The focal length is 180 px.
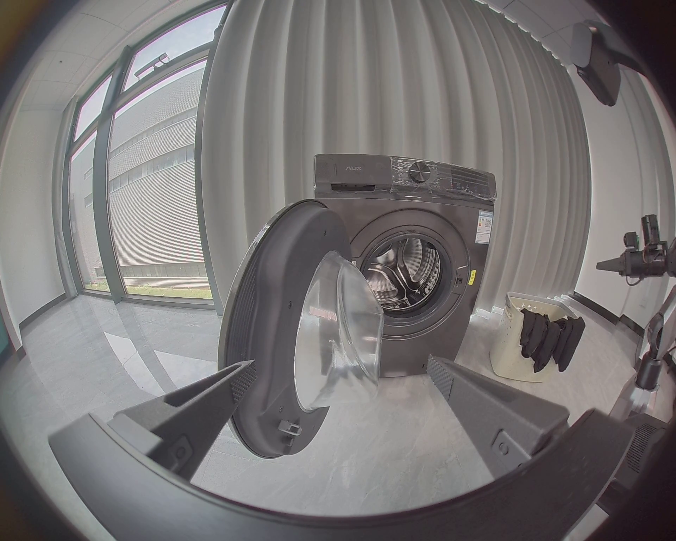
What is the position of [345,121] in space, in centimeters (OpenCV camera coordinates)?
(4.2, -75.1, 76.6)

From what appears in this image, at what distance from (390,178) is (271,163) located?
660 millimetres

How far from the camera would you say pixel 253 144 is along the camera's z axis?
75.7 centimetres

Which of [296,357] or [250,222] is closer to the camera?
[296,357]

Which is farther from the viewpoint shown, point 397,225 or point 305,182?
point 305,182

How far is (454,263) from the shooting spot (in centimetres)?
54.7

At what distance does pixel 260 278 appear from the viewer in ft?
0.53

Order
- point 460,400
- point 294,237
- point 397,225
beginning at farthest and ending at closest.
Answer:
1. point 397,225
2. point 294,237
3. point 460,400

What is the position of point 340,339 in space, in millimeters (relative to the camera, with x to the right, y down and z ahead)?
(5, 87, 223)

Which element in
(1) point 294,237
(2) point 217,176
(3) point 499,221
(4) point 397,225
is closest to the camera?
(1) point 294,237

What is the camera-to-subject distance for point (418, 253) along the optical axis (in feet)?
2.55

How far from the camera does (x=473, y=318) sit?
43.38 inches

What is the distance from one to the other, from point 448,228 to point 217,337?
1.28 metres

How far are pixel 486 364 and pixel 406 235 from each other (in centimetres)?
83.4

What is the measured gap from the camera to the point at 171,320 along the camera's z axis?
1044mm

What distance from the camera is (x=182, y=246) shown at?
3.899 feet

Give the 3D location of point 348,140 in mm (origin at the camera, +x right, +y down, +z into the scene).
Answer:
(54, -655, 804)

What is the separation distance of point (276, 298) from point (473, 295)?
69.6 cm

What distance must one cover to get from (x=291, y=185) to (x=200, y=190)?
57.9cm

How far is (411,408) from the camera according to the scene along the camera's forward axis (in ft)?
1.88

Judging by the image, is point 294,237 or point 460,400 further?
point 294,237

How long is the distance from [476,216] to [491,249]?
2.306 ft

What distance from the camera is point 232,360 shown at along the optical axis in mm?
129
